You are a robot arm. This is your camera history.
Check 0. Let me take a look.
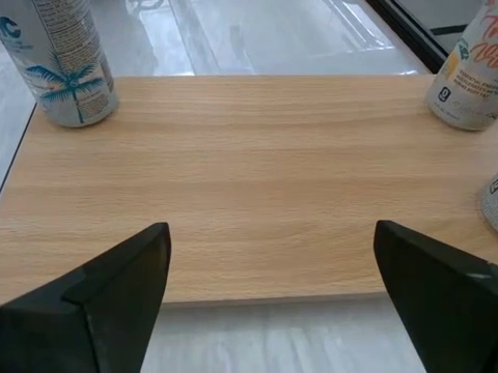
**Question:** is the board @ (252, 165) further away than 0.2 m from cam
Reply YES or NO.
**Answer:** YES

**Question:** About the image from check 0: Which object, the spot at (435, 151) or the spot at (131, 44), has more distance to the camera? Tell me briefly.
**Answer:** The farther one is the spot at (131, 44).

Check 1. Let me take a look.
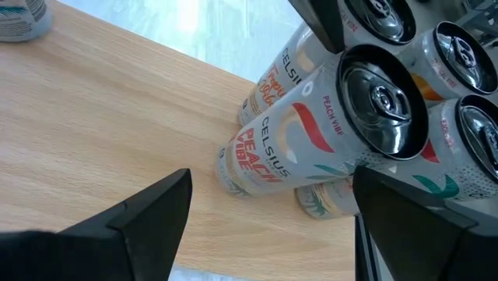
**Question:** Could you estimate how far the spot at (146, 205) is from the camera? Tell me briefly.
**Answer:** 0.071 m, roughly.

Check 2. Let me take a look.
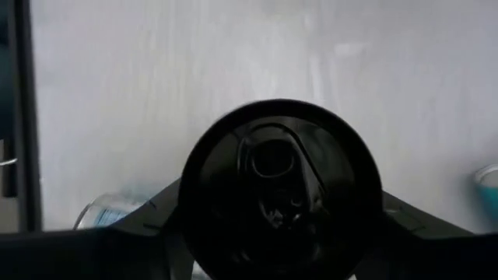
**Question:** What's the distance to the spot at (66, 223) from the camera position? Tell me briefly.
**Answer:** I'd estimate 0.218 m.

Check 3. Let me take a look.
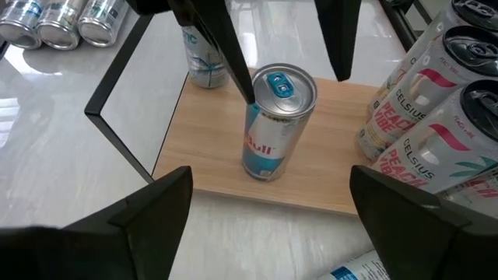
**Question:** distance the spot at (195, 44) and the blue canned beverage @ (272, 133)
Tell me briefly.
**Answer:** My estimate is 0.154 m.

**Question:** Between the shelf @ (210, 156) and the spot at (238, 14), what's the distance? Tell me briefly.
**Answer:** It's about 0.342 m.

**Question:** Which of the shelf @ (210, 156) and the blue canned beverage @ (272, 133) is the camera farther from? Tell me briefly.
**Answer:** Probably the shelf.

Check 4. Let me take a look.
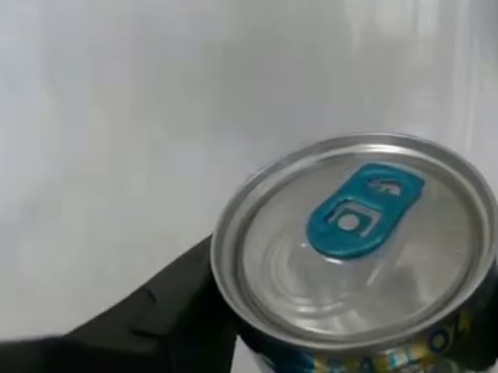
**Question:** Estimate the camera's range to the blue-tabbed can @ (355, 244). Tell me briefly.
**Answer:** Depth: 0.084 m.

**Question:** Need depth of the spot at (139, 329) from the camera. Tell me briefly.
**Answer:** The depth is 0.065 m.

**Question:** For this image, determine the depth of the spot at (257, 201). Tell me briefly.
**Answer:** It's 0.098 m away.

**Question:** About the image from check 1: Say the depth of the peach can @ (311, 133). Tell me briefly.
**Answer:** The peach can @ (311, 133) sits about 0.129 m away.

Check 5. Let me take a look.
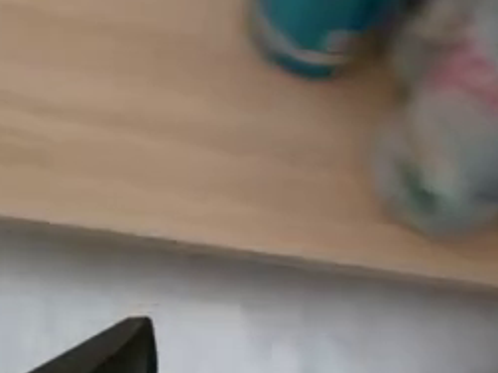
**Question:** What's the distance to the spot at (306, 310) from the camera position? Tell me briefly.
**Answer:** 0.265 m.

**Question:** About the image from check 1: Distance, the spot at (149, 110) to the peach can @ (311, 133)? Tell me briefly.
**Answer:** roughly 0.163 m

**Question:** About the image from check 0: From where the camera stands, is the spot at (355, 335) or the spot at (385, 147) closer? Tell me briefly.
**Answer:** Closer: the spot at (355, 335)

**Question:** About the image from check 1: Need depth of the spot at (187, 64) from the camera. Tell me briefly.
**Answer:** 0.262 m, roughly.

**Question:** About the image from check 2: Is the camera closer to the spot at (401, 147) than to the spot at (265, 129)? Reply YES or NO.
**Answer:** NO

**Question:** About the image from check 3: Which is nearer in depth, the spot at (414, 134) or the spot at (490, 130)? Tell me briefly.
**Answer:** The spot at (490, 130) is nearer the lens.

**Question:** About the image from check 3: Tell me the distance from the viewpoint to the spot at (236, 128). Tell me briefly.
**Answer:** That's 0.329 m.

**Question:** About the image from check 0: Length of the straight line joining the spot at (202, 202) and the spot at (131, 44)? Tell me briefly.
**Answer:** Approximately 0.267 m.

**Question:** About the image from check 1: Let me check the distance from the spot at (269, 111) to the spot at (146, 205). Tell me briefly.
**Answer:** My estimate is 0.111 m.

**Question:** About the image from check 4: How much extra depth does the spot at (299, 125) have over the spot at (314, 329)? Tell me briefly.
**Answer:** Around 0.086 m, I think.

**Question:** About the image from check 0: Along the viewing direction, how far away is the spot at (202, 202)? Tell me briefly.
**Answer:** Approximately 0.230 m.

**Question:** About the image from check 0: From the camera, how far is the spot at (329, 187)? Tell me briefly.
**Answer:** Close to 0.243 m.

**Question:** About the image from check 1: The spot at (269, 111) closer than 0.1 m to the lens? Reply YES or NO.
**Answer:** NO

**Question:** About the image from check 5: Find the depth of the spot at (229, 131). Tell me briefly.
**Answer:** It's about 0.243 m away.

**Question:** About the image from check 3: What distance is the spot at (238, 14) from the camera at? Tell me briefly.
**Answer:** Depth: 0.511 m.

